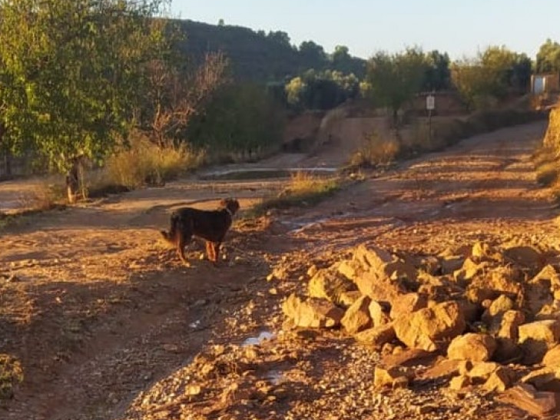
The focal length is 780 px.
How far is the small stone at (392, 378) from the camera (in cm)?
703.1
